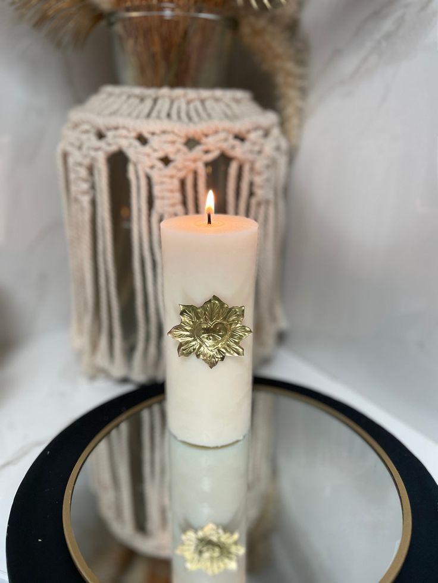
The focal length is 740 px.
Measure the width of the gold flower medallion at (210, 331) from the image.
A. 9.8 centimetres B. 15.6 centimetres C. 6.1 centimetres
C.
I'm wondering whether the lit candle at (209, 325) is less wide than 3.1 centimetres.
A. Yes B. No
B.
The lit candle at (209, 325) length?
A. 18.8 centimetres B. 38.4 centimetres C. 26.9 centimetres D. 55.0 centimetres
A.
